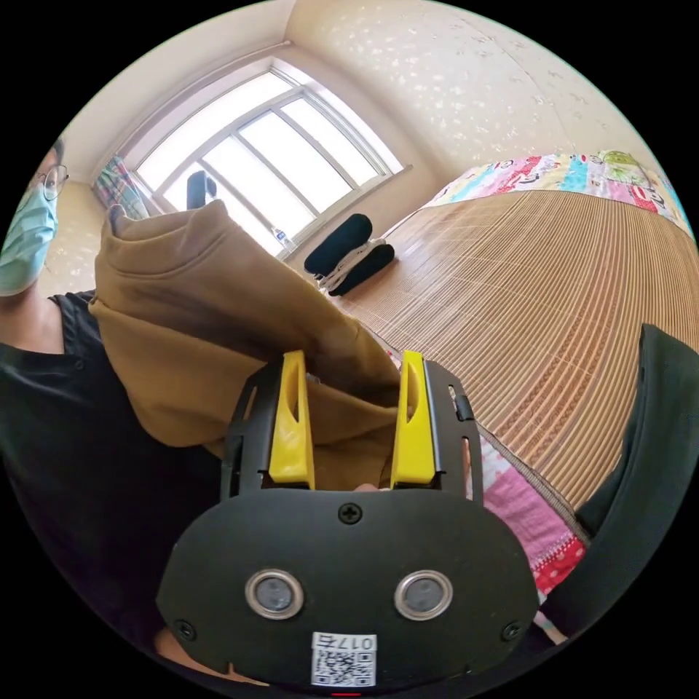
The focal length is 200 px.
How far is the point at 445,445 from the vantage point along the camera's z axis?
66 millimetres

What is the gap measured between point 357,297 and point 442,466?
743 millimetres

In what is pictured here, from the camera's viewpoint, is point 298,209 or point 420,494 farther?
point 298,209

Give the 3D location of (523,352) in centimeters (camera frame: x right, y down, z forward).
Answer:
(23.6, -0.6, 21.8)

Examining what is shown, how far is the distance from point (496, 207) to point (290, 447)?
935mm

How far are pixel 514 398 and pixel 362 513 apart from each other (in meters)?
0.25

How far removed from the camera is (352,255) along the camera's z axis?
2.584 feet

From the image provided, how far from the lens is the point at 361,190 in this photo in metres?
1.54

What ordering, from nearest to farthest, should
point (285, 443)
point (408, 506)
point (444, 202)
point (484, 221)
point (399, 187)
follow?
point (408, 506) < point (285, 443) < point (484, 221) < point (444, 202) < point (399, 187)

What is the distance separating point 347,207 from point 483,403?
190.6 cm

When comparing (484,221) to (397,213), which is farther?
(397,213)

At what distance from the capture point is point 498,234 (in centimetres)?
42.2

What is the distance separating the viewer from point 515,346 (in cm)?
23.1

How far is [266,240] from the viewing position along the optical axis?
159.0cm

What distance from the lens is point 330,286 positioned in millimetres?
835

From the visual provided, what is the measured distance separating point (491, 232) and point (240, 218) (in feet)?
6.46

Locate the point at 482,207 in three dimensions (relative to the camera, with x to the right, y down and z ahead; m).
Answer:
(0.532, -0.596, 0.580)

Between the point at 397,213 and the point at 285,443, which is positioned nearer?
the point at 285,443

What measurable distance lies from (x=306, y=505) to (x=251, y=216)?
7.038 ft

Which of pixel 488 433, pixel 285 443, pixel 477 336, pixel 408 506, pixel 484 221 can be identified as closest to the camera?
pixel 408 506

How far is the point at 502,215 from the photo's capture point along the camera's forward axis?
18.03 inches

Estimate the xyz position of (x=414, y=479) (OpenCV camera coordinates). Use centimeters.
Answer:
(2.1, 4.0, 5.8)

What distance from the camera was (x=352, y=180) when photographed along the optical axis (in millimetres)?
1540
